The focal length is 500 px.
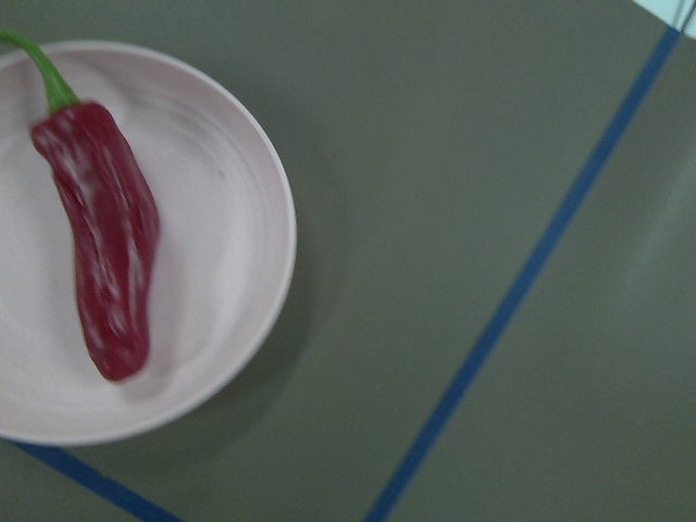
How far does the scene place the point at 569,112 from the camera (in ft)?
0.97

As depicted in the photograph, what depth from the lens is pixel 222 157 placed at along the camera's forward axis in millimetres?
263

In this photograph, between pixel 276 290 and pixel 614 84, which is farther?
pixel 614 84

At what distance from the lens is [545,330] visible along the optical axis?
285 mm

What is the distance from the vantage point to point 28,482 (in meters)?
0.25

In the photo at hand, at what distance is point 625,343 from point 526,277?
70 millimetres

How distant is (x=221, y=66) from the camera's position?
0.908ft

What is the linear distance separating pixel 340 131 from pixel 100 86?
124 millimetres

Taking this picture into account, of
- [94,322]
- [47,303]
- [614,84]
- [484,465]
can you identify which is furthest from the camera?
[614,84]

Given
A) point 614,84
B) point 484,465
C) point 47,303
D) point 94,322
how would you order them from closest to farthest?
point 94,322 → point 47,303 → point 484,465 → point 614,84

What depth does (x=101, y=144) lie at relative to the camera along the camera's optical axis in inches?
9.07

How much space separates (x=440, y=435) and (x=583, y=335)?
100 millimetres

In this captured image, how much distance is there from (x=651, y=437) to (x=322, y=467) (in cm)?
18.8

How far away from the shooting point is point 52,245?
10.11 inches

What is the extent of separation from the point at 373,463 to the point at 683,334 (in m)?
0.20

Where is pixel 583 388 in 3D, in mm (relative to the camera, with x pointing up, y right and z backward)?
(-71, 133, -284)

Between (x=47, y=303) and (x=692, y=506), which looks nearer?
(x=47, y=303)

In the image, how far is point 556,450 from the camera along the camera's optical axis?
280 mm

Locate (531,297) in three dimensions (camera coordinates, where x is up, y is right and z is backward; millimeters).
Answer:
(-19, 104, -286)

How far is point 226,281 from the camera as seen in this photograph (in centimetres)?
26.4

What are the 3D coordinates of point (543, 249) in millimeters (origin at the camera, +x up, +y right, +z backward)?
(8, 112, -290)

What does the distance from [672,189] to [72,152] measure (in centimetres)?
32.7

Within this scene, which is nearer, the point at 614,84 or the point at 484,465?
the point at 484,465
